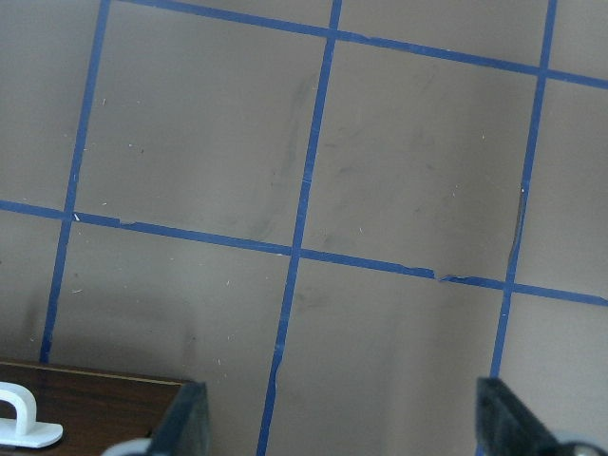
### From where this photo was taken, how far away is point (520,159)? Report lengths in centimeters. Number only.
48.5

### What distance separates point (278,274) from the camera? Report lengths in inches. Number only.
18.7

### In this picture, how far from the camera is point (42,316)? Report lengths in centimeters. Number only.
46.6

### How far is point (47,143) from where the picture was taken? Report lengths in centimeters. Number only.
46.4

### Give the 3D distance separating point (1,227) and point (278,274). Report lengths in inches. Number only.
11.7

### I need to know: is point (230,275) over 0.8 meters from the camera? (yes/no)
no

